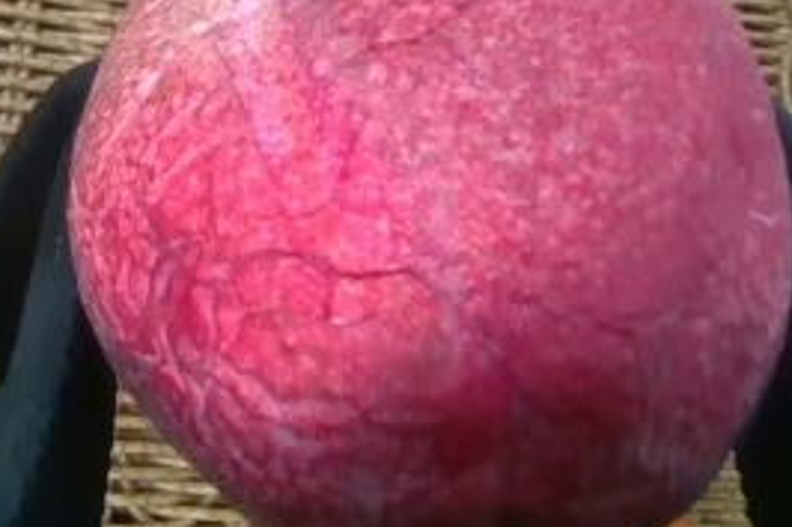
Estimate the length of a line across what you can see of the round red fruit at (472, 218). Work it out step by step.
Real size ≈ 6.2 cm
Edge pixels: (128, 391), (762, 74)
Size in pixels = √((762 − 128)² + (391 − 74)²) = 709 px
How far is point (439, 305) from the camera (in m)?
0.071
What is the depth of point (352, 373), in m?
0.071
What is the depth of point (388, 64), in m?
0.077
